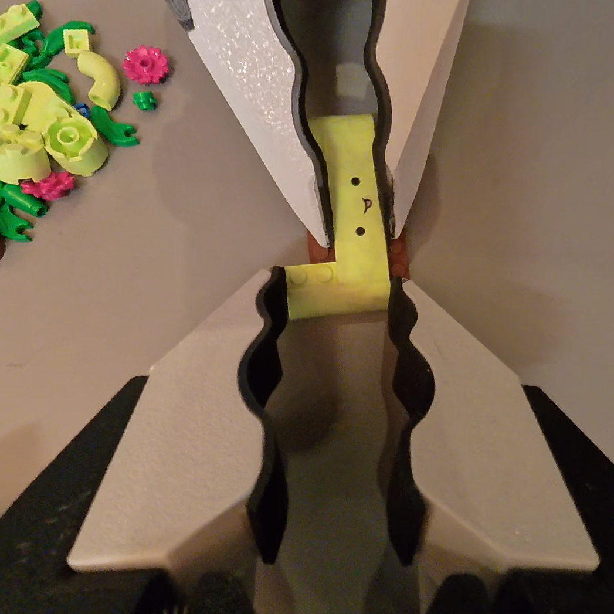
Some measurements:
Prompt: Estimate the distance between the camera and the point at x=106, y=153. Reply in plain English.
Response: Roughly 166 millimeters.

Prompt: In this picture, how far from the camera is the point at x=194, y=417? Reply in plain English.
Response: Looks like 87 millimeters.

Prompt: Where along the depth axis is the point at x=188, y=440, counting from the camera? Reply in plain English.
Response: It's 82 millimeters away.

